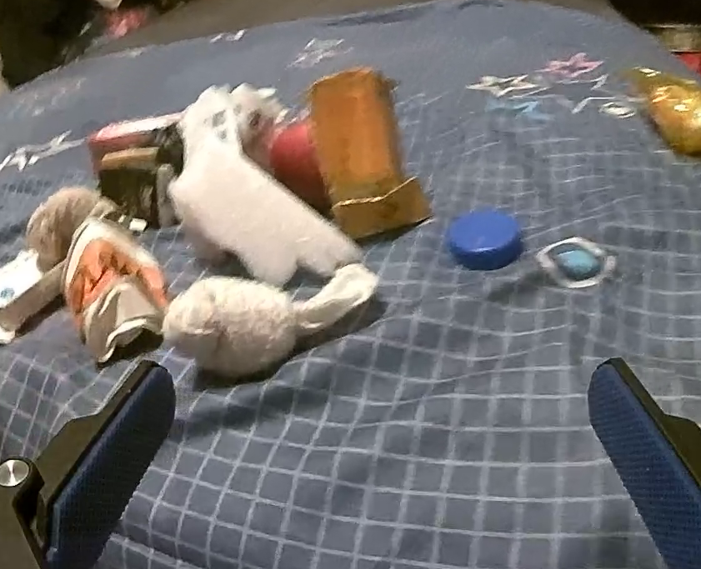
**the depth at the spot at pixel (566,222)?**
10.3 inches.

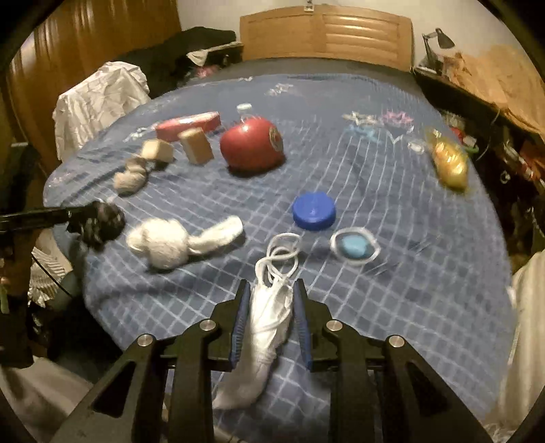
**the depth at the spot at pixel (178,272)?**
6.2 inches.

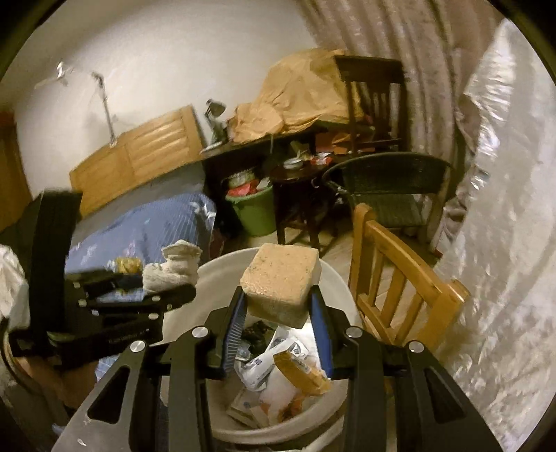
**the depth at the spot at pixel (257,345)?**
13.3 inches.

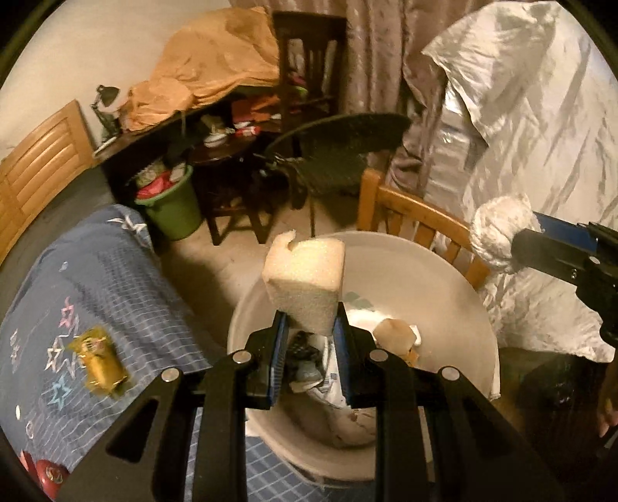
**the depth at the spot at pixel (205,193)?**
41.4 inches.

